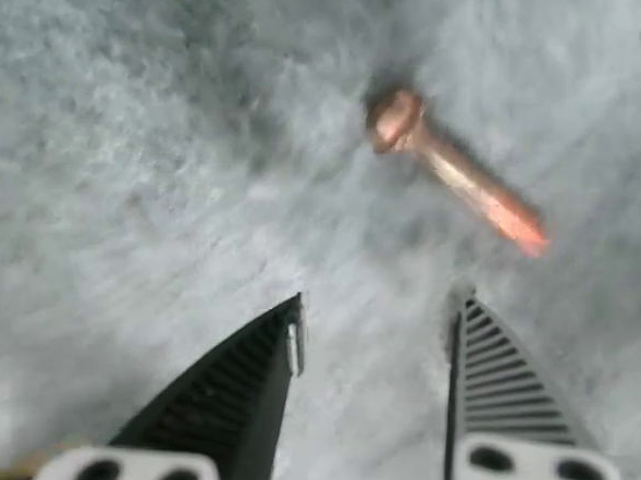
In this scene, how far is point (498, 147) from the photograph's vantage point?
0.155 meters

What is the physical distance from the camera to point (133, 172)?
0.154 metres

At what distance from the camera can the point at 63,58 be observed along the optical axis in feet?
0.470

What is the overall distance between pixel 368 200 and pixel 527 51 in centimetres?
6.4

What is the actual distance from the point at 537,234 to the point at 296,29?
0.099m

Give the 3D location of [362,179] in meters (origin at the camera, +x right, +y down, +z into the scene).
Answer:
(0.014, -0.019, 0.157)

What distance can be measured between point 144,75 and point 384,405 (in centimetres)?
13.9

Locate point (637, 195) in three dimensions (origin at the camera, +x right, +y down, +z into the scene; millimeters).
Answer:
(104, -15, 161)

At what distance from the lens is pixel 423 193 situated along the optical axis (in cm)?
15.9

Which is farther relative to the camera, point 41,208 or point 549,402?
point 41,208

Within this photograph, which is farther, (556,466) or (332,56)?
(332,56)

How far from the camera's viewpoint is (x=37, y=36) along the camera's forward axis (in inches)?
5.57

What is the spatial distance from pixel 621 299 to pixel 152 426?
0.528 ft

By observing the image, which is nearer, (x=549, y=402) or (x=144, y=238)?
(x=549, y=402)

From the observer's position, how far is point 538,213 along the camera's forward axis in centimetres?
16.2

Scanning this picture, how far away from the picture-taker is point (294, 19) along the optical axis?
142 millimetres

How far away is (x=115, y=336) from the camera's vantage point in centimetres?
17.2

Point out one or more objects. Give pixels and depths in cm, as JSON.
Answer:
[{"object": "bolt", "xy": [456, 173], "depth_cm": 15.2}]
